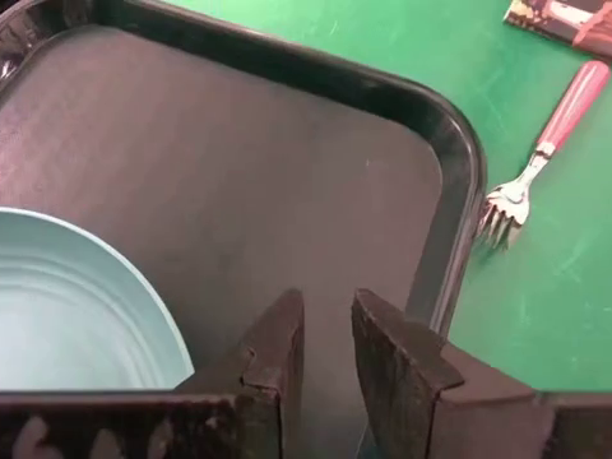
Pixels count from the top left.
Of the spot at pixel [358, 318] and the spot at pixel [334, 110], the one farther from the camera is the spot at pixel [334, 110].
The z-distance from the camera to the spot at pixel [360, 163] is 275 mm.
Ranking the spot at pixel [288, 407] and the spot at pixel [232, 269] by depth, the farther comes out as the spot at pixel [232, 269].
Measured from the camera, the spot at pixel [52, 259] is 226 mm away.
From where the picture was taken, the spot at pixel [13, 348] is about 222 mm away.
